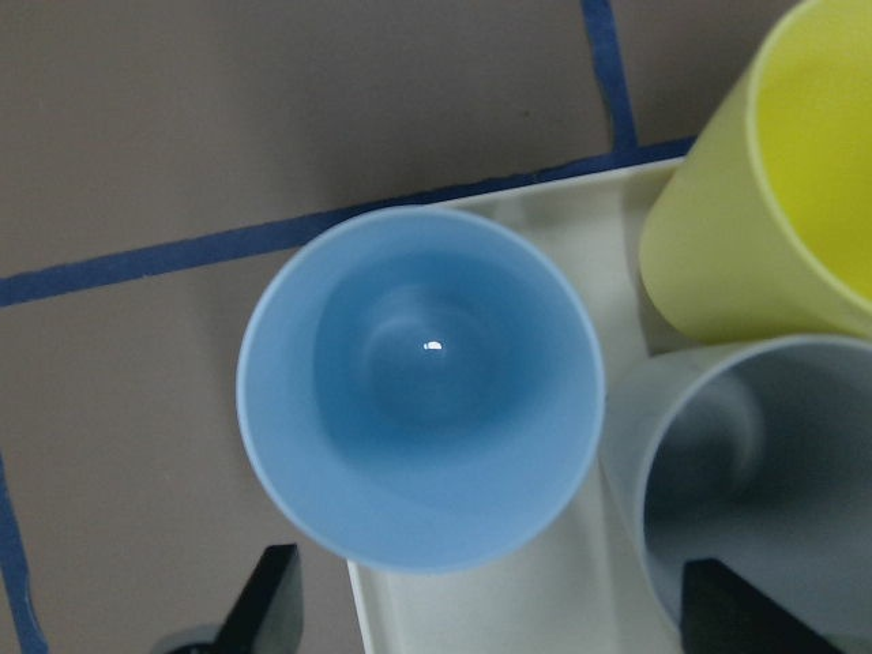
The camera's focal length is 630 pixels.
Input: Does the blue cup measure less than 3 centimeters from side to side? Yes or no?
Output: No.
